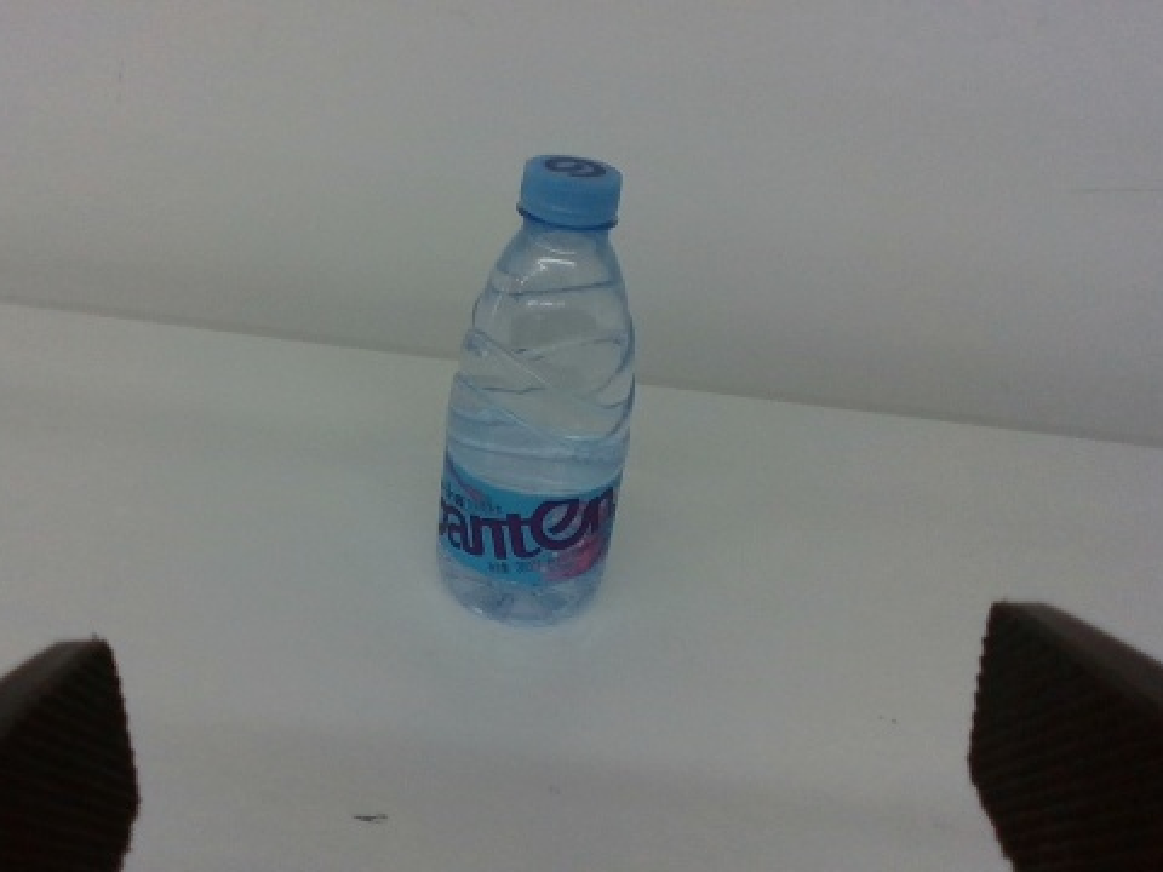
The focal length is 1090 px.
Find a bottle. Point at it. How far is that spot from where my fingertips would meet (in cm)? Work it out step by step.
Where the fingertips would meet: pixel (563, 736), depth ~ 11.9 cm
Bottle: pixel (543, 379), depth ~ 34.3 cm
Forward = object depth - fingertip depth = 34.3 - 11.9 = 22.4 cm
Right of the fingertips ~ 0.8 cm
Down from the fingertips ~ -5.2 cm
Distance = sqrt(forward**2 + right**2 + down**2) = sqrt(22.4**2 + 0.8**2 + (-5.2)**2) = 23.0 cm
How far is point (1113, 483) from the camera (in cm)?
58.6
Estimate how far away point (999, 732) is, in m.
0.11
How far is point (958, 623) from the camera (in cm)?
45.1
